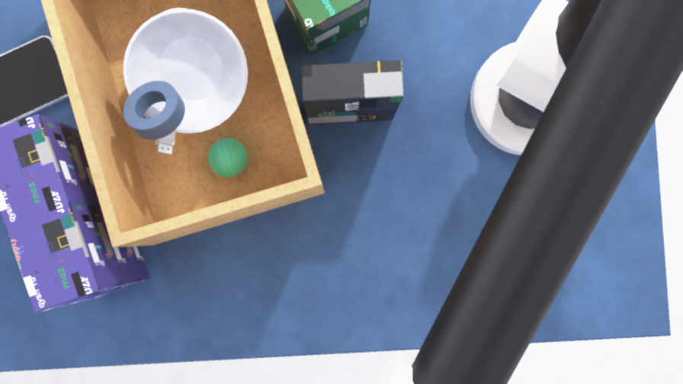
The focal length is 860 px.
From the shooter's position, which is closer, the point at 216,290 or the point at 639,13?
the point at 639,13

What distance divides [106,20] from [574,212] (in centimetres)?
59.8

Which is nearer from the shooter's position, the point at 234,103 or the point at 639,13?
the point at 639,13

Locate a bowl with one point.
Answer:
(189, 65)

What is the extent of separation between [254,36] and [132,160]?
193mm

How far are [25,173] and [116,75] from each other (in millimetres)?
239

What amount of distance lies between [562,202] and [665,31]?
13.2cm

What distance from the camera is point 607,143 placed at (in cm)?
58.6

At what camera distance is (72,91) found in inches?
31.14

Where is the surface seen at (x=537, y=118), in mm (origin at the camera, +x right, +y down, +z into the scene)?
(196, -74, 857)

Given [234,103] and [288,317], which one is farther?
[288,317]

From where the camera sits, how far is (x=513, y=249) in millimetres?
615

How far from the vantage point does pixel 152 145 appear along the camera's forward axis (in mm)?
956

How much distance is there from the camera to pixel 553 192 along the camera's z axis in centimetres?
59.9

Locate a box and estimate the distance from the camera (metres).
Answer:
(352, 91), 0.791 metres

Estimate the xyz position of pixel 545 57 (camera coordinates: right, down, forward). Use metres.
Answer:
(0.173, -0.114, 0.725)

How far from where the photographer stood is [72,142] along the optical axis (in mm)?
834

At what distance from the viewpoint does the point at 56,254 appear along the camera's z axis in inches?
29.49

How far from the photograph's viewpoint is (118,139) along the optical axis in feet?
2.93
